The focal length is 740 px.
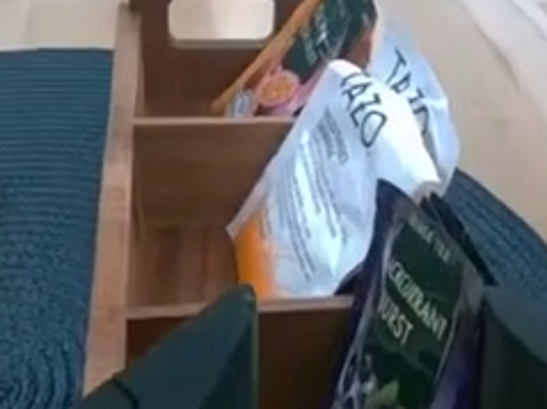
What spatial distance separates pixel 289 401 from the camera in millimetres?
183

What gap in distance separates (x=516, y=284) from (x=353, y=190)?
92mm

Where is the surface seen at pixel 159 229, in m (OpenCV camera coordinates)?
(-0.037, 0.008, 0.241)

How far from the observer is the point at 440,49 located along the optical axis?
377 mm

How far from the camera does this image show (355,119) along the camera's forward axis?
18.6 centimetres

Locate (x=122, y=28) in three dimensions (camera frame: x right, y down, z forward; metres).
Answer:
(-0.054, -0.063, 0.268)

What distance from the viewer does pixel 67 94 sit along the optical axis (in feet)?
1.054

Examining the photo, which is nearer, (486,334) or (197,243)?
(486,334)

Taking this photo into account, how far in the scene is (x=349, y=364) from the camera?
0.515ft

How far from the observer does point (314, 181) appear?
0.647 ft

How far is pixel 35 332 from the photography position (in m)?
0.218

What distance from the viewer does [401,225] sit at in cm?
14.6

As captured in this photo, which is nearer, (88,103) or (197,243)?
(197,243)

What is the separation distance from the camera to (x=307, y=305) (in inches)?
6.53

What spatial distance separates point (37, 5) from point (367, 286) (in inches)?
11.90

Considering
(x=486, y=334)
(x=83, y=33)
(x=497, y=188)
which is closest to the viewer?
(x=486, y=334)

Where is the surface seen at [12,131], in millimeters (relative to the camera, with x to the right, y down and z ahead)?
(-104, -29, 298)

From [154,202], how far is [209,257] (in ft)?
0.080

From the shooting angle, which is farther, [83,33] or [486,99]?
[83,33]

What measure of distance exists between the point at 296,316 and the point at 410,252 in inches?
1.49

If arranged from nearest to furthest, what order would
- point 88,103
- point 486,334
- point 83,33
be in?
point 486,334 < point 88,103 < point 83,33

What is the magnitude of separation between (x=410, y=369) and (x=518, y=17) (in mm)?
329

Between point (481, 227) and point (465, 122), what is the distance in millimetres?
74
